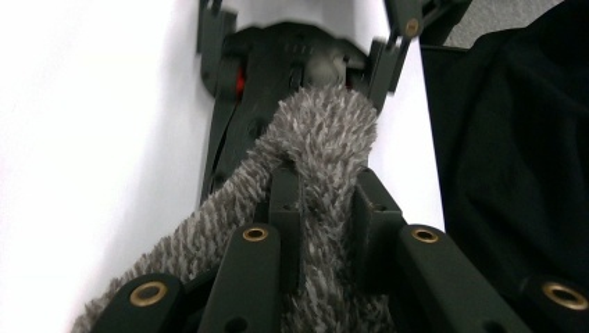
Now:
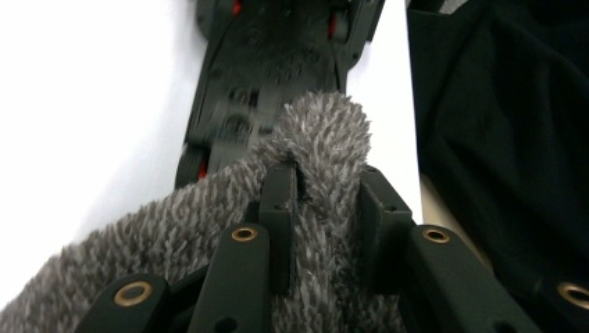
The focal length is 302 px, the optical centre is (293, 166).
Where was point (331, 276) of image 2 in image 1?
moved
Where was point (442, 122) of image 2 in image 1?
[462, 178]
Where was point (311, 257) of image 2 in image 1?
moved
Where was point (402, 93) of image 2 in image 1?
[427, 171]
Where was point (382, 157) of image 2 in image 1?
hidden
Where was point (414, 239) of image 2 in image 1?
on the gripper
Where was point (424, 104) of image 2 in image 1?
[441, 158]
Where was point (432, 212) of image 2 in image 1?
hidden
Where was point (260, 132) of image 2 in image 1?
hidden
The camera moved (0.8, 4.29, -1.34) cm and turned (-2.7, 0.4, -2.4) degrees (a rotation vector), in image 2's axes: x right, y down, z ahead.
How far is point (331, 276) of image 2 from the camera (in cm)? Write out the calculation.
Match in image 1: it moved, so can't triangulate
Depth ≈ 8.0 cm
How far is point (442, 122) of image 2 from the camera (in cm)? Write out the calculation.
Match in image 1: (462, 178)
Lens distortion: small
Corrected for the turn = (462, 178) rotated by (2.7, -0.4, 2.4) degrees = (459, 171)
Disparity in y = 171 − 122 = 49 px
Pixels from centre = 171 − 166 = 5 px
Depth = (focal length × move down − pixels from centre × move ahead) / disparity = (302 × 4.29 − 5 × (-1.34)) / 49 = (1295.58 − (-6.7)) / 49 = 1302.28 / 49 = 26.6 cm
